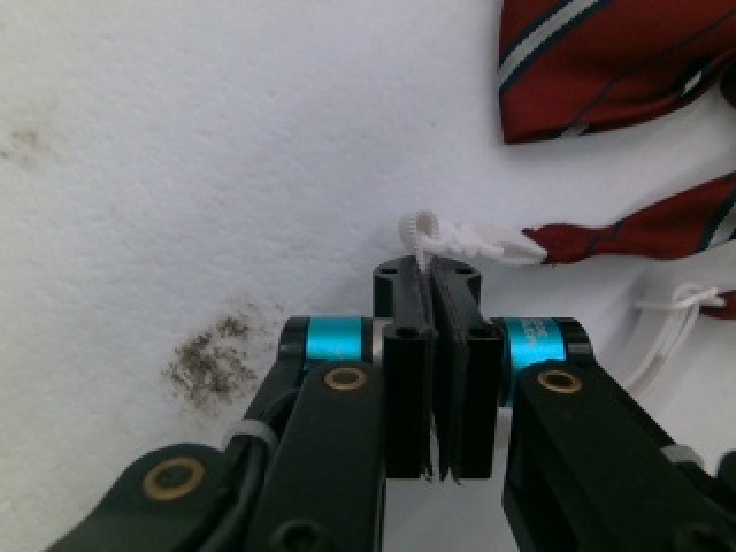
foreground pick, the spot at pixel x=647, y=297 vs the thin white elastic strap located at x=461, y=242: the thin white elastic strap located at x=461, y=242
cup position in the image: no cup in view
Distance (the spot at pixel x=325, y=438, the spot at pixel x=281, y=371): 2.3 cm
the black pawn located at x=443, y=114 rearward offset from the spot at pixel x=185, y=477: black pawn not found
